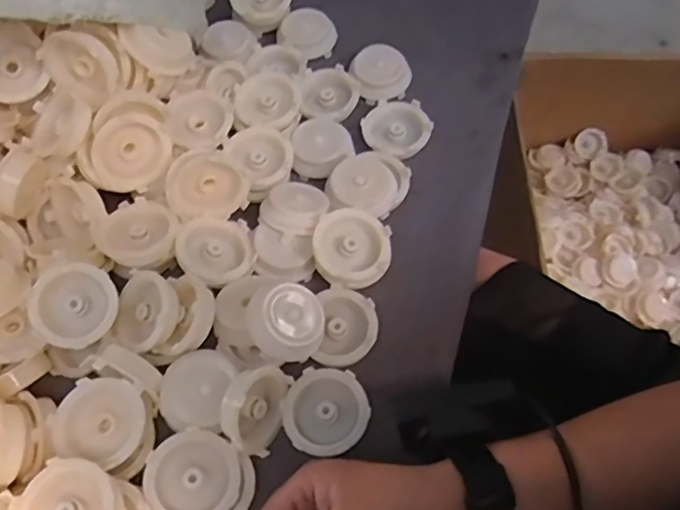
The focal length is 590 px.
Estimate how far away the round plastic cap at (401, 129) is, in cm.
48.2
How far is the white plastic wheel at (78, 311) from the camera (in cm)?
38.1
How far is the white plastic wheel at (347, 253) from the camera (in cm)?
41.6
